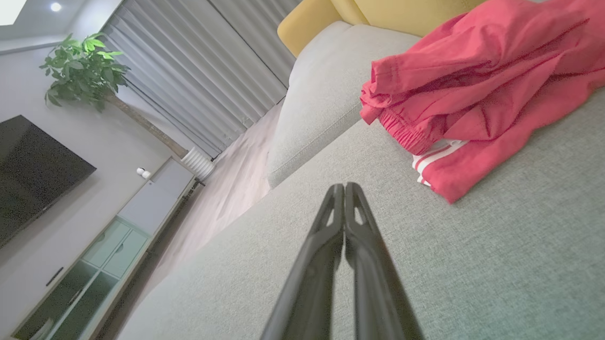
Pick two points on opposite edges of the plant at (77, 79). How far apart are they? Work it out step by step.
Actual span ≈ 83.0 cm
Edge pixels: (53, 105), (108, 48)
Apparent span = √((108 - 53)² + (105 - 48)²) = 79 px
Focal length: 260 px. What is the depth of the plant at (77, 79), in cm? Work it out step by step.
Distance = focal length × actual span / apparent span = 260 × 83.0 / 79 = 273.2 cm
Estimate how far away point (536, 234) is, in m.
0.150
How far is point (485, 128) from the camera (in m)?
0.192
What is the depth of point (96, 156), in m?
2.595
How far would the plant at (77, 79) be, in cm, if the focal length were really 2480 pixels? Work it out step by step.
Distance = focal length × actual span / apparent span = 2480 × 83.0 / 79 = 2605.6 cm
